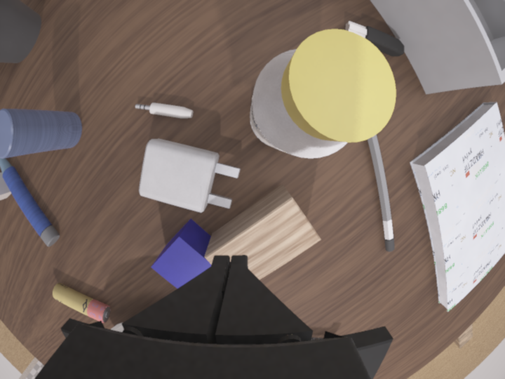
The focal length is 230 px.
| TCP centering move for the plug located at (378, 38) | right by 107mm, up by 141mm |
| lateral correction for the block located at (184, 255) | left by 35mm |
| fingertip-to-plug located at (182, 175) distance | 69mm |
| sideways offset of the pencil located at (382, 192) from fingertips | right by 115mm |
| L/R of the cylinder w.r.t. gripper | left |
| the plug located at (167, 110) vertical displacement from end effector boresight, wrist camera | up by 80mm |
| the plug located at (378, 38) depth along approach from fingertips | 60mm |
